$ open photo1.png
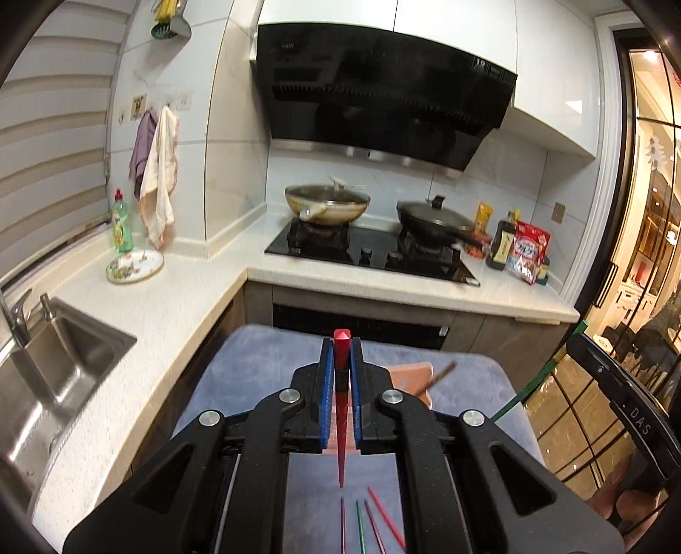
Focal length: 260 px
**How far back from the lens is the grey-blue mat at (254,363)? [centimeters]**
50.2 cm

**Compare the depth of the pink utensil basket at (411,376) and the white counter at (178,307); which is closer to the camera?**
the pink utensil basket

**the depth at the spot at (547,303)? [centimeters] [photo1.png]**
81.7 cm

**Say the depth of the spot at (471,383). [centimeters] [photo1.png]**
52.6 cm

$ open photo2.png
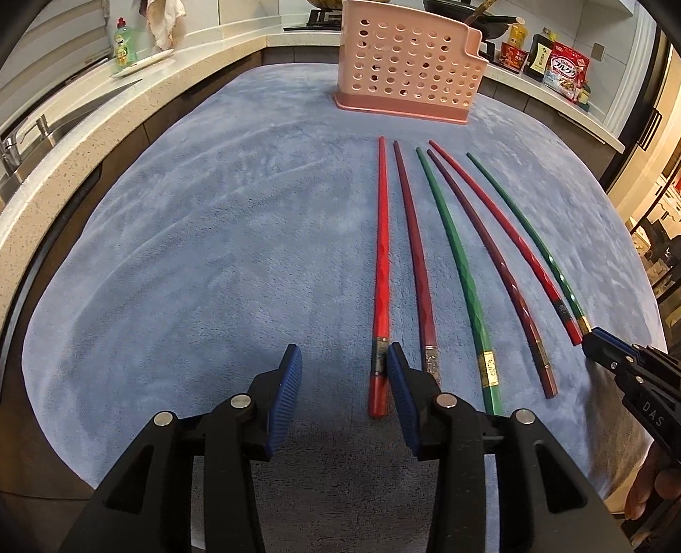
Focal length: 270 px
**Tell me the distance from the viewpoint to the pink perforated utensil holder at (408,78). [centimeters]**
24.7 cm

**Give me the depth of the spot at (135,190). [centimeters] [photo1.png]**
59.0 cm

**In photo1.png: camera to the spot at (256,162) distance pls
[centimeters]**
101.0 cm

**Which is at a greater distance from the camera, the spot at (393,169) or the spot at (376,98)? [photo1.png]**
the spot at (393,169)

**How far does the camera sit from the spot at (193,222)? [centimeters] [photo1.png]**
69.2 cm

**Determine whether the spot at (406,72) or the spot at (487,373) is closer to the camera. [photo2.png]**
the spot at (487,373)

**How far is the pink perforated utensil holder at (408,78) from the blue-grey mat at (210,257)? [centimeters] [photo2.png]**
28.8 cm

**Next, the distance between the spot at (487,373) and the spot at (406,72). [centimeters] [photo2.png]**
31.5 cm

